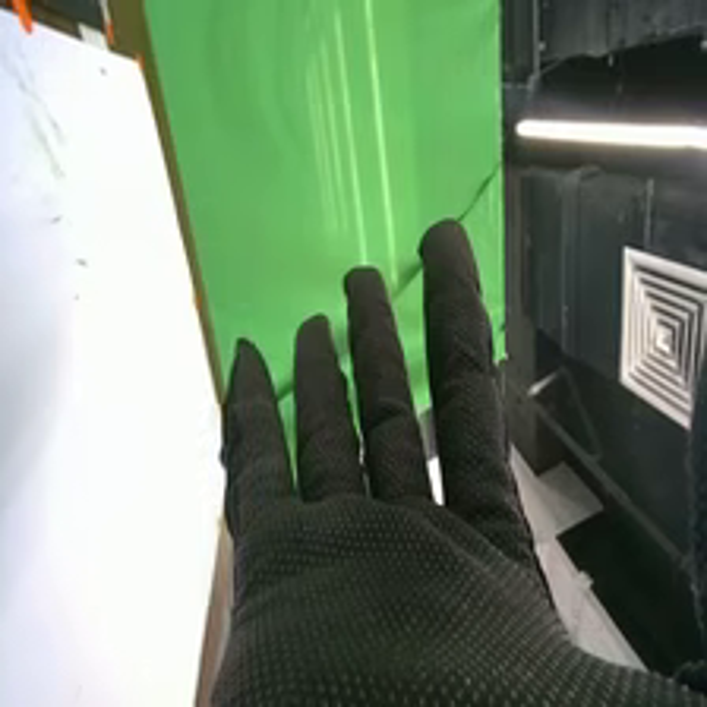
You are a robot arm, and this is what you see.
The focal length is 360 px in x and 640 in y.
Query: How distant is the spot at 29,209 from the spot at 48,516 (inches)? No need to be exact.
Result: 4 inches
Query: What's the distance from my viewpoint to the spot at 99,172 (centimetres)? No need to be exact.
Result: 29 centimetres
